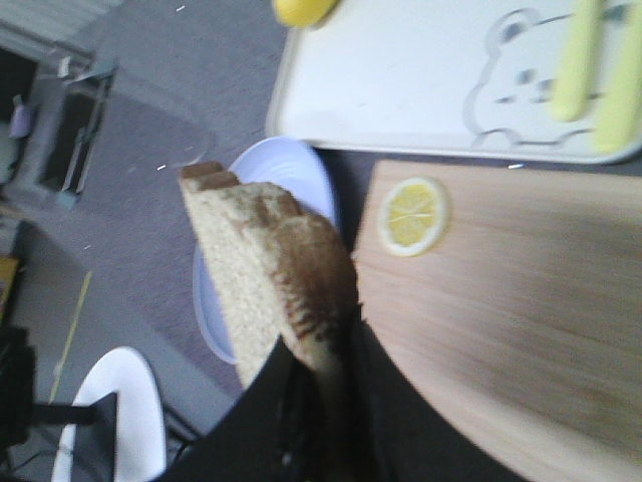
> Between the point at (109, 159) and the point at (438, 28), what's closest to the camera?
The point at (438, 28)
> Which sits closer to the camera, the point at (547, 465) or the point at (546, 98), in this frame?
The point at (547, 465)
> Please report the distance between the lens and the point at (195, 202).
0.159 m
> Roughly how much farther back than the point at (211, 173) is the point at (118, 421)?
0.865 m
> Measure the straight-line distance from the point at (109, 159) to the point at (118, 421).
0.537 m
